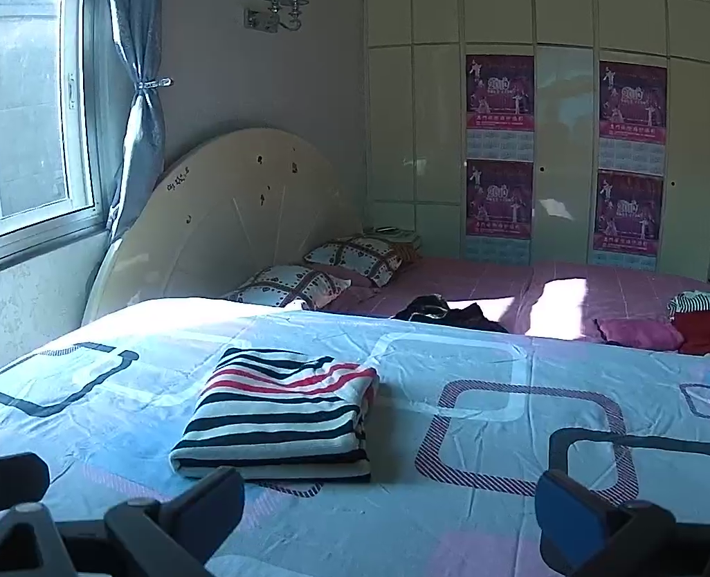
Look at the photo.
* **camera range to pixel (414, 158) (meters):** 3.017
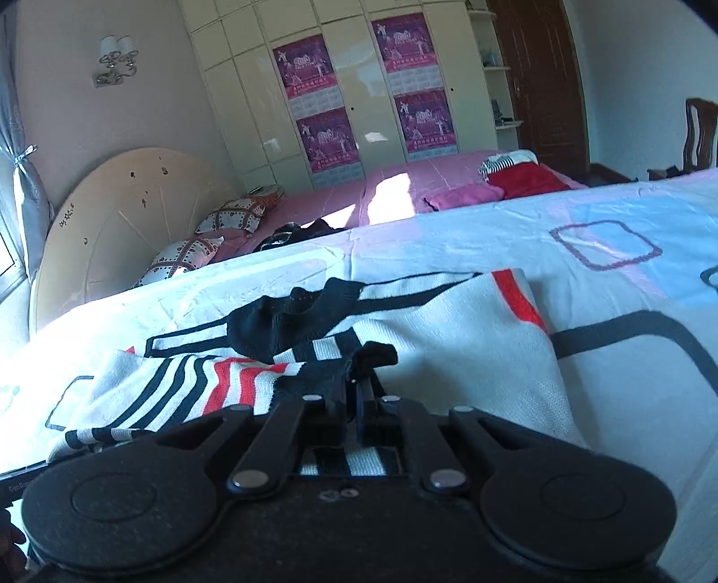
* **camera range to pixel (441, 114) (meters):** 2.159
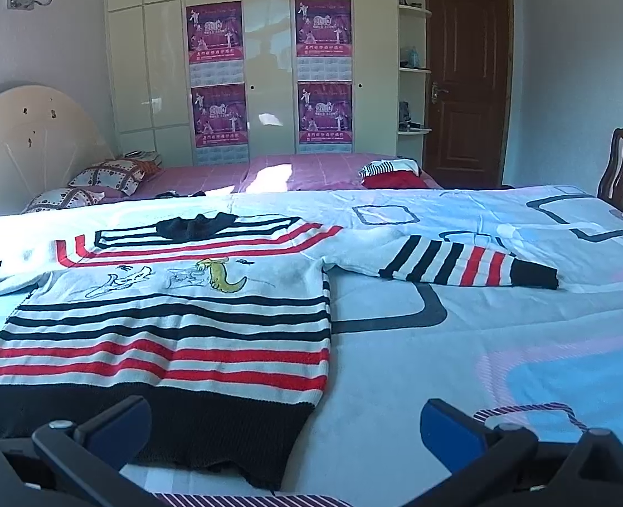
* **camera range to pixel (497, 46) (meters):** 3.125
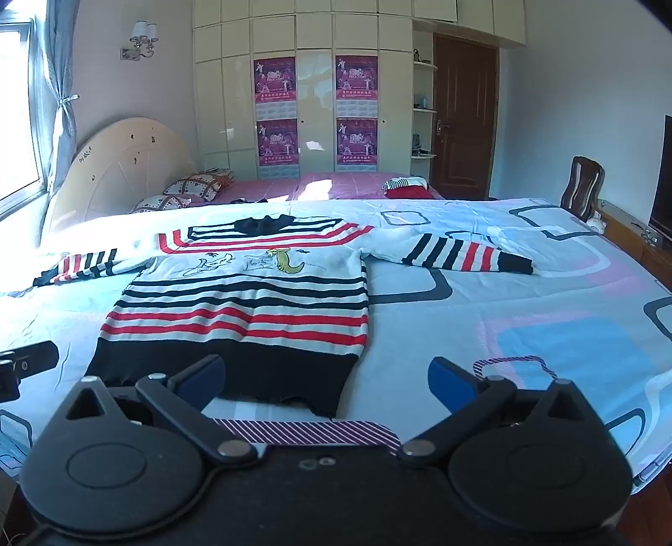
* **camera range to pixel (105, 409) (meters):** 0.062
